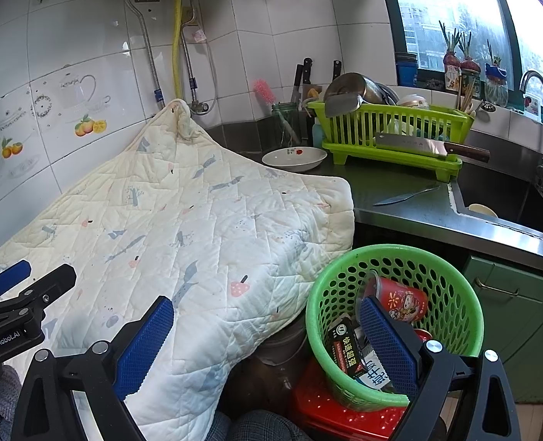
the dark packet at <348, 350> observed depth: 0.302 metres
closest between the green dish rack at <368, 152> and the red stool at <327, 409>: the red stool
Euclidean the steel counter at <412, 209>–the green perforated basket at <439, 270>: 0.141 metres
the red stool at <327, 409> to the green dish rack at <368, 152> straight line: 0.605 metres
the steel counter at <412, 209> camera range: 0.414 metres
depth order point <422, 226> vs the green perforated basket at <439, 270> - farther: point <422, 226>
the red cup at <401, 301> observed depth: 0.321 metres
